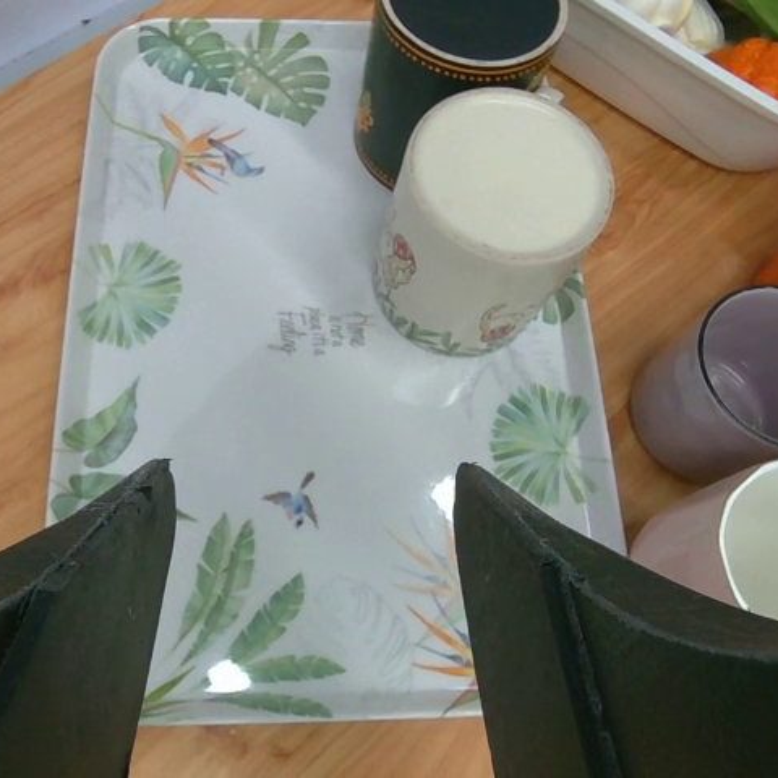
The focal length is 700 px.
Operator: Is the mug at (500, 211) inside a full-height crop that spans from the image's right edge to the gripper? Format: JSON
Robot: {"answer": "yes"}
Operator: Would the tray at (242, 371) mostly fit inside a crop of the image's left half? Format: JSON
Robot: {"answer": "yes"}
